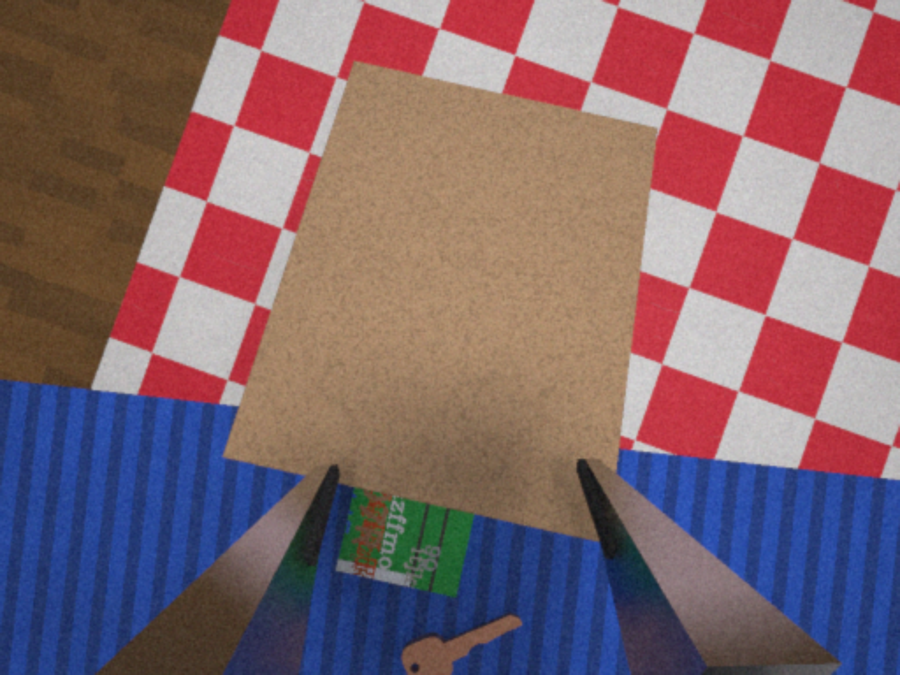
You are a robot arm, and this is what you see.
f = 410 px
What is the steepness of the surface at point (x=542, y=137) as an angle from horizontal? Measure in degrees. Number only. 13
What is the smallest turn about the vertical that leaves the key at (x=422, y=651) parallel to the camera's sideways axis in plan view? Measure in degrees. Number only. 23
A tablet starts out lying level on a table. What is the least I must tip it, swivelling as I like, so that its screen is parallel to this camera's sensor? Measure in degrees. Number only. 0
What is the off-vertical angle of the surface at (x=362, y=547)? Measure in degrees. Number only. 90
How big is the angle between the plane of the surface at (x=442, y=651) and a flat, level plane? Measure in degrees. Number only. 4
